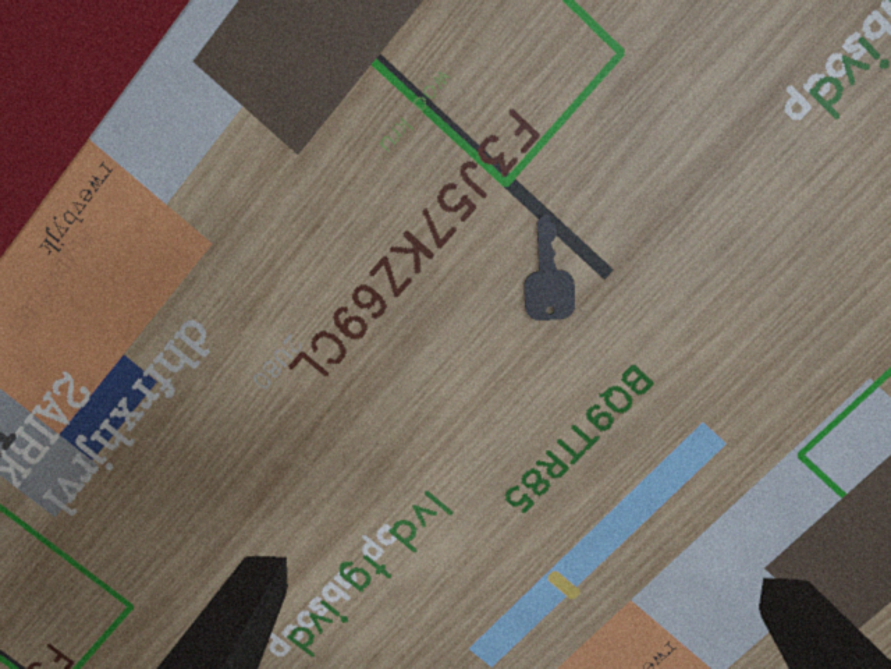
which way to nudge the arm for the key, left or right
Answer in JSON. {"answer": "right"}
which way to nudge the arm for the point at (16, 339), left or right
Answer in JSON. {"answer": "left"}
which way to nudge the arm for the point at (809, 397), left or right
Answer in JSON. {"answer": "right"}
